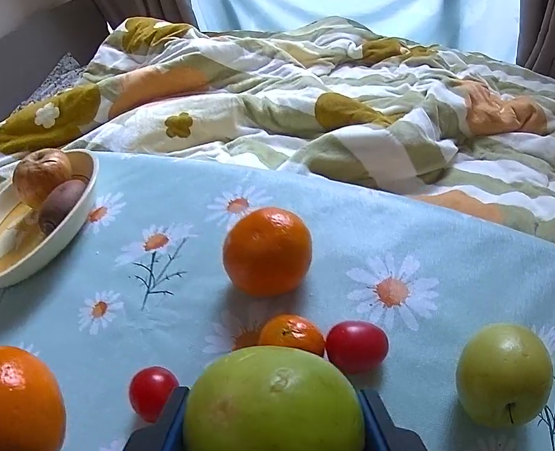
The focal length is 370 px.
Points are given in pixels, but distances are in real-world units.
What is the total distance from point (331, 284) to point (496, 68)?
3.429 feet

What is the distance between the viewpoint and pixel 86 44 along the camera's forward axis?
1.367 meters

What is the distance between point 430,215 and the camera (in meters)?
0.272

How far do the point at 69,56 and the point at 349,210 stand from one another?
1.549 metres

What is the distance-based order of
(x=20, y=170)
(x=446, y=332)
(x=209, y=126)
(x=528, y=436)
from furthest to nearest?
1. (x=209, y=126)
2. (x=20, y=170)
3. (x=446, y=332)
4. (x=528, y=436)

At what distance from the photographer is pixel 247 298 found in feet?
0.798

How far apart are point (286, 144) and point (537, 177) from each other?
18.96 inches

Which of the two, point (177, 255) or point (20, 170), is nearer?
point (177, 255)

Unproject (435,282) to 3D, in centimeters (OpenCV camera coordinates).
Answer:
(10.6, 3.5, 22.9)

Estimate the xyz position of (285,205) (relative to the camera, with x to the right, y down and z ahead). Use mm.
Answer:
(7, -16, 304)

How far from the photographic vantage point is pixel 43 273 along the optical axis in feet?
0.993

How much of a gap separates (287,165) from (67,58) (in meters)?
1.331

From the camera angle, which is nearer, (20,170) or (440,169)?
(20,170)

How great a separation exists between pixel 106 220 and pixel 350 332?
0.862 feet

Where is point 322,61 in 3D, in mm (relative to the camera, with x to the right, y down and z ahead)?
(124, -468, 968)

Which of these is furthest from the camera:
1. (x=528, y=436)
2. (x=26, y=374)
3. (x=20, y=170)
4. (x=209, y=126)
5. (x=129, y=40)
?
(x=129, y=40)

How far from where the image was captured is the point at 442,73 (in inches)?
32.46

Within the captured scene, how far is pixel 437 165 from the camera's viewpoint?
1.912ft

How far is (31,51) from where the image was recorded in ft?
3.724

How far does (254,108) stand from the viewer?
75.6cm

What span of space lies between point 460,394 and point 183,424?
0.138 m

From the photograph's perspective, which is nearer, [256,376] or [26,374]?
[256,376]

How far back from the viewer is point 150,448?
7.4 cm
